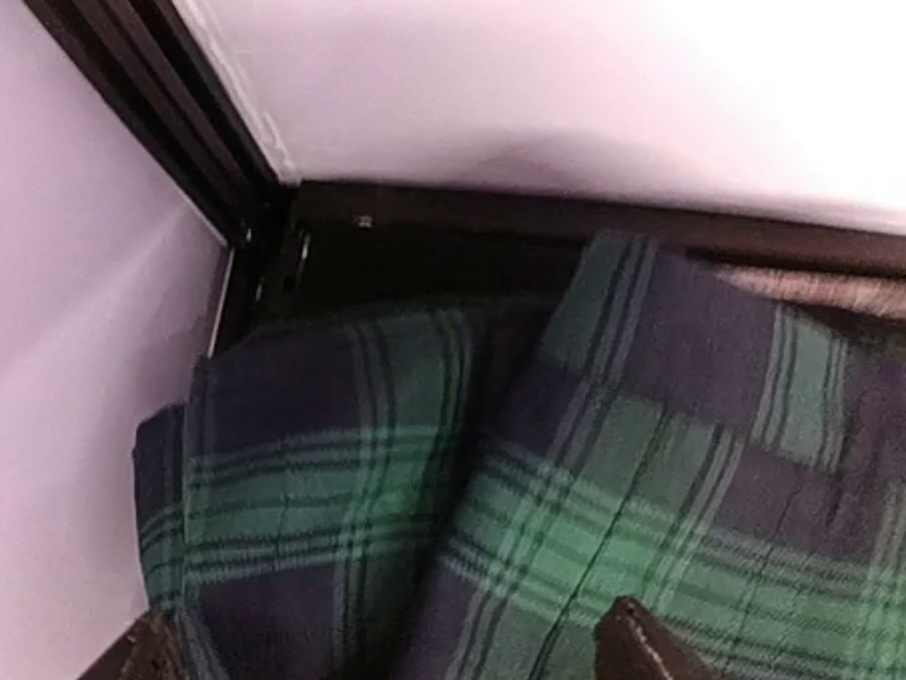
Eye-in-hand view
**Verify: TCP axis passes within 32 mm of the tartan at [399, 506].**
No

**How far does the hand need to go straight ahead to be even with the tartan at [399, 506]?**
It's 3.2 in.

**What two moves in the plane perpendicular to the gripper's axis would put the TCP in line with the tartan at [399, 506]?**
Move the gripper 0.2 in to the right and 1.8 in down.

